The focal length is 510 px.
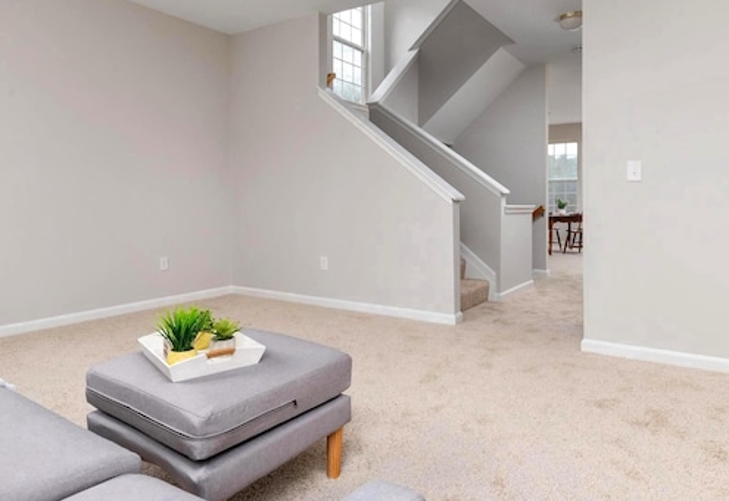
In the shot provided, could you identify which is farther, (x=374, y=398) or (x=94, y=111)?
(x=94, y=111)

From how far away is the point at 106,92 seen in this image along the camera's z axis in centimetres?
393

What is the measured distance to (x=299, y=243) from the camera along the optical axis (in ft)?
14.8

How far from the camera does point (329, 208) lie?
170 inches

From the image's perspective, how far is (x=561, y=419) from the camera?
2051mm

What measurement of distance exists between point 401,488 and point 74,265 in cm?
374

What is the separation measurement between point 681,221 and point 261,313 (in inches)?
117

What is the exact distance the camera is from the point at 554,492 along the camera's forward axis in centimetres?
154

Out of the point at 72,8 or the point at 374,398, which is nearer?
the point at 374,398

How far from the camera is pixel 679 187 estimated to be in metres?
2.65

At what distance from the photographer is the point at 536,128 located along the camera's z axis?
610 cm

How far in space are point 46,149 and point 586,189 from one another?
3602 millimetres

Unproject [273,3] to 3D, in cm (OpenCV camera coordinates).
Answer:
(-73, -198, 405)

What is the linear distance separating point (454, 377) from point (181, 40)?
3.71 m

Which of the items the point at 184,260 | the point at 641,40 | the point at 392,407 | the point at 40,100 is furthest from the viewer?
the point at 184,260

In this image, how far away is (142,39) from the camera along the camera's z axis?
4.13 m

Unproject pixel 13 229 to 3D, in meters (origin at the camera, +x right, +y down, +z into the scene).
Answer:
(-2.33, -0.14, 3.47)

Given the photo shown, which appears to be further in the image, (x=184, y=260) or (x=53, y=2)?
(x=184, y=260)

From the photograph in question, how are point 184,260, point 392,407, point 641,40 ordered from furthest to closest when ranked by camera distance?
point 184,260, point 641,40, point 392,407

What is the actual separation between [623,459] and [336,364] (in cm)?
104

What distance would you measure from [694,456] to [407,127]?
401cm

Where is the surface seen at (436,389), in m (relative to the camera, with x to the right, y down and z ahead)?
(0.34, 0.65, 2.40)

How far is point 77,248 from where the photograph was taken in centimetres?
381
